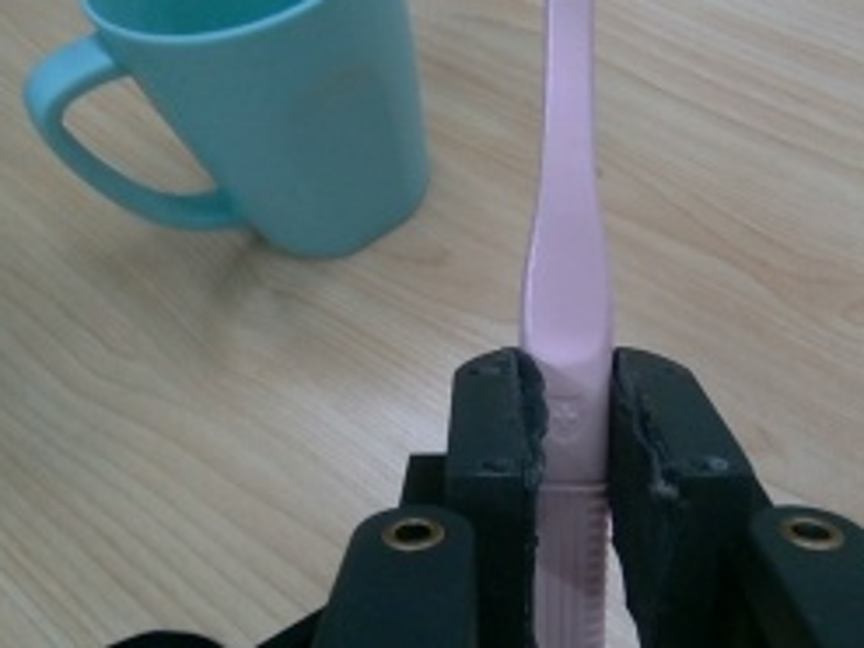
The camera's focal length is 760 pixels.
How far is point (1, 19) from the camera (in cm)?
37.3
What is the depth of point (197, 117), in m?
0.212
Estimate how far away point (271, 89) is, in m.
0.203
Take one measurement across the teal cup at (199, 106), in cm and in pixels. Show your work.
Actual size ≈ 10.9 cm
Endpoints: (29, 106), (418, 106)
Apparent size = 418 - 29 = 389 px
